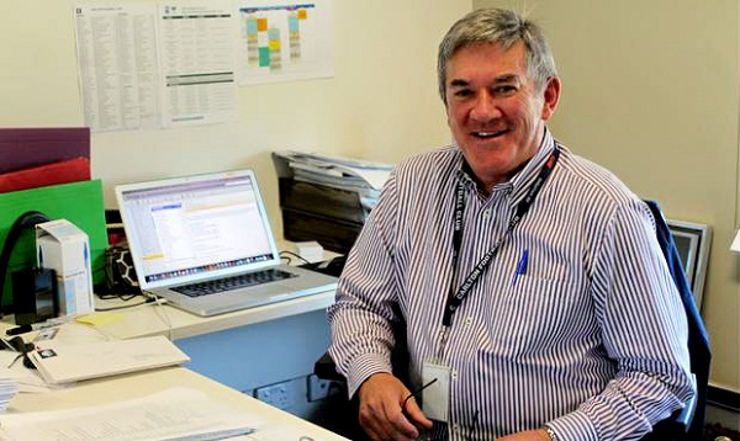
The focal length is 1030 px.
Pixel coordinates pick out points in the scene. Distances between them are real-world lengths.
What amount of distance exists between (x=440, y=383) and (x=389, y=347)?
0.60 feet

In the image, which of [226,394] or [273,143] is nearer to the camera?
[226,394]

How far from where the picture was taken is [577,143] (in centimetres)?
354

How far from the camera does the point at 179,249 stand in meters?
2.83

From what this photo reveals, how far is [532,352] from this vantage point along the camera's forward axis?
199 cm

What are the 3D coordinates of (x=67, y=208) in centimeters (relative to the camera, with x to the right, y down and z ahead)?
(-79, -3, 269)

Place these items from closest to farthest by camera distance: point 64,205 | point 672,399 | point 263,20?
point 672,399 < point 64,205 < point 263,20

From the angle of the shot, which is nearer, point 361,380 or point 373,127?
point 361,380

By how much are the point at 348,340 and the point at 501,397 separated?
366mm

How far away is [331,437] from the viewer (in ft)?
5.60

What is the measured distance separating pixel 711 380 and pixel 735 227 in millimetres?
522

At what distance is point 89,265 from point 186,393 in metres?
0.79

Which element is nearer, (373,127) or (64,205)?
(64,205)

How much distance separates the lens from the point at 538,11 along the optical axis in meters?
3.56

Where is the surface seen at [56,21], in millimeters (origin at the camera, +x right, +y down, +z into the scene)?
(-870, -552, 2857)

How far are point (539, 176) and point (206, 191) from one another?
1.19 meters

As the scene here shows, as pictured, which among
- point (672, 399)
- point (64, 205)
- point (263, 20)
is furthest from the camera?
point (263, 20)

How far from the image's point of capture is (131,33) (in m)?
2.98

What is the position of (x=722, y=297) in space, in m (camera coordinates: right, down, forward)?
(1.09, 0.24, 3.20)

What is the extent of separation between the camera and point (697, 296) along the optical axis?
323 centimetres

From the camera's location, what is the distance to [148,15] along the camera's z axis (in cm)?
301

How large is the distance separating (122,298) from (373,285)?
2.69 feet

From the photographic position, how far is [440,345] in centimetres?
207
